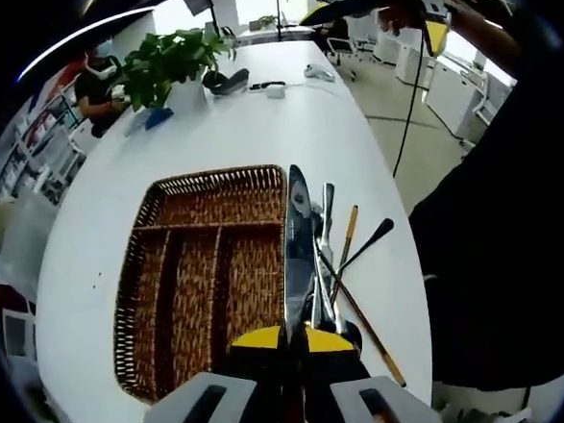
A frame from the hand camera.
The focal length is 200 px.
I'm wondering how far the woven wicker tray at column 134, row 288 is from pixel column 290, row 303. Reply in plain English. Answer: Approximately 0.290 m.
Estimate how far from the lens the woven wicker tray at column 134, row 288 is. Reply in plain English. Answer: Somewhere near 0.250 m.
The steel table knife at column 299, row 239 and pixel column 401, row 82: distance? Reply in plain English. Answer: Looks like 3.581 m.
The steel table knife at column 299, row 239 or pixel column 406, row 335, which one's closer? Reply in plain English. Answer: It's the steel table knife at column 299, row 239.
